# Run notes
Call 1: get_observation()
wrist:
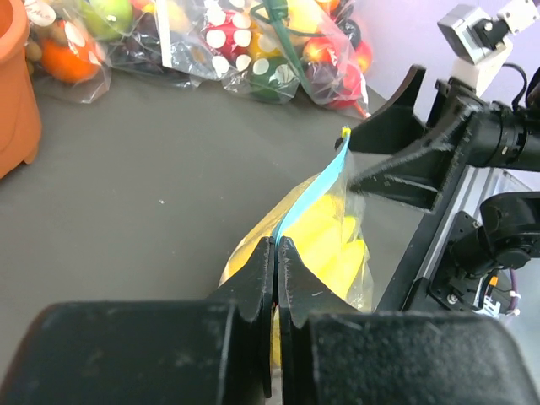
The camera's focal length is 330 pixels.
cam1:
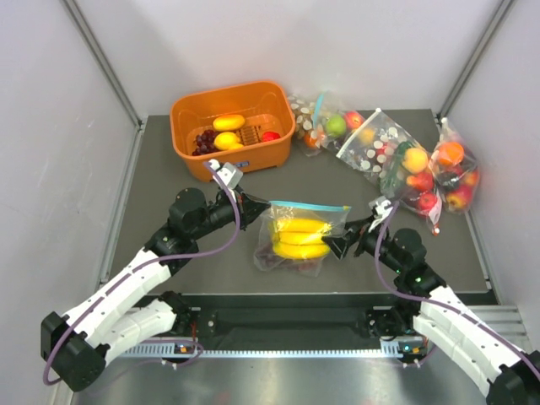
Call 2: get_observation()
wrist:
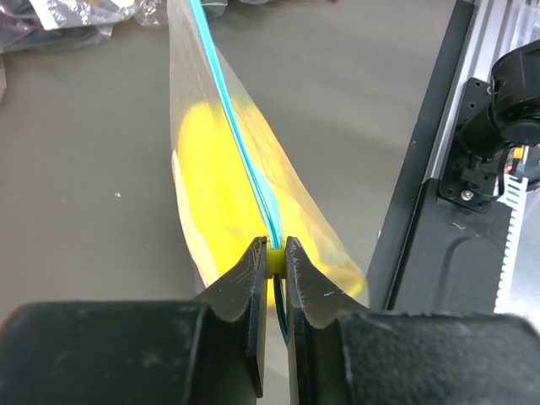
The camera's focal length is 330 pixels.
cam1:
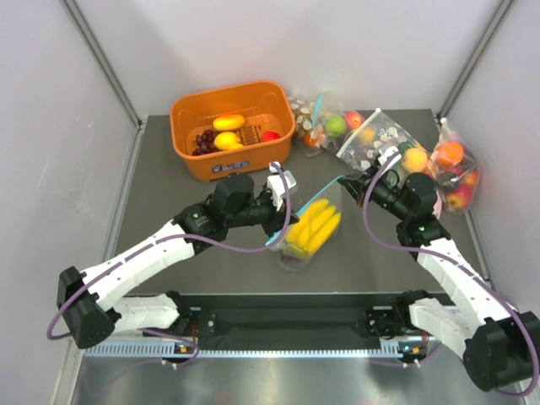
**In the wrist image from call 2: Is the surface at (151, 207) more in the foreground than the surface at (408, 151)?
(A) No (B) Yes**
(B)

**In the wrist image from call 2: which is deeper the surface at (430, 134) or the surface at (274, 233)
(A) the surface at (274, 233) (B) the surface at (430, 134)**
(B)

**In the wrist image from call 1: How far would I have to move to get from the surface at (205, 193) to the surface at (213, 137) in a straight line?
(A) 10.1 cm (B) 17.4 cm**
(A)

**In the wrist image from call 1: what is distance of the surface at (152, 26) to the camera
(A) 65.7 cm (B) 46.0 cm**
(B)

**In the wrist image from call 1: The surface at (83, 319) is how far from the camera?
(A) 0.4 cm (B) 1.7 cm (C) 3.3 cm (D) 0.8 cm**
(C)

